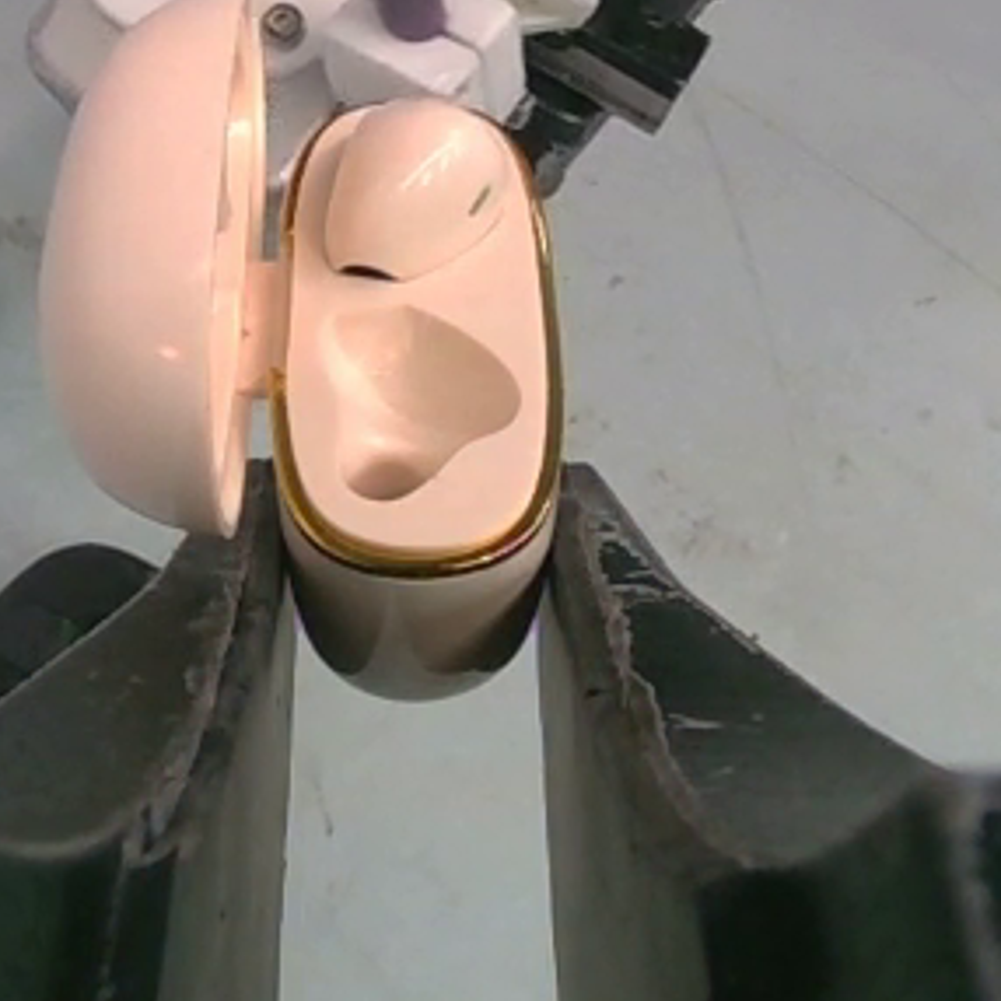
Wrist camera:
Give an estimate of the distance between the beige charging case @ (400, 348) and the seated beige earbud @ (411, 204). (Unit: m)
~0.012 m
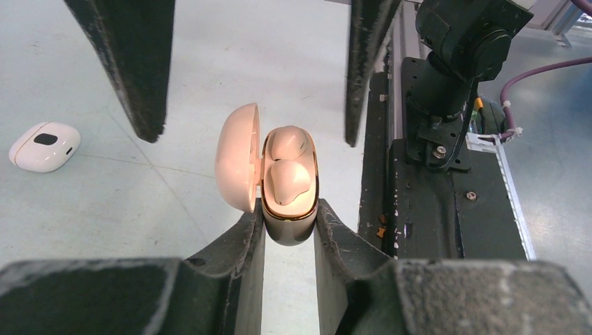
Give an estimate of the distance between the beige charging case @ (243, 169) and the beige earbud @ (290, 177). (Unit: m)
~0.017 m
